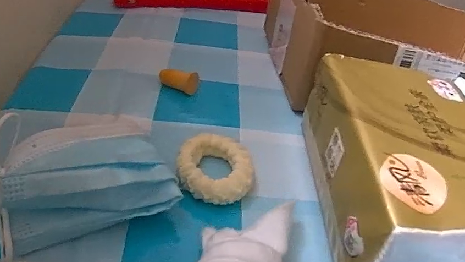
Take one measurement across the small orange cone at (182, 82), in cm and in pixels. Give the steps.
Physical size ≈ 2.8 cm
Edges: (159, 78), (199, 85)
Apparent size = √((199 − 159)² + (85 − 78)²) = 41 px
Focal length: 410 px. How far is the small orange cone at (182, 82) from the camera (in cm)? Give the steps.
Distance = focal length × physical size ÷ apparent size = 410 × 2.8 ÷ 41 = 28.0 cm
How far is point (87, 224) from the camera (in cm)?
17.4
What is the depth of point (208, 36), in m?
0.342
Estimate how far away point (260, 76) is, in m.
0.305
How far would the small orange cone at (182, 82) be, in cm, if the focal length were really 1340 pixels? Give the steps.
Distance = focal length × physical size ÷ apparent size = 1340 × 2.8 ÷ 41 = 91.5 cm
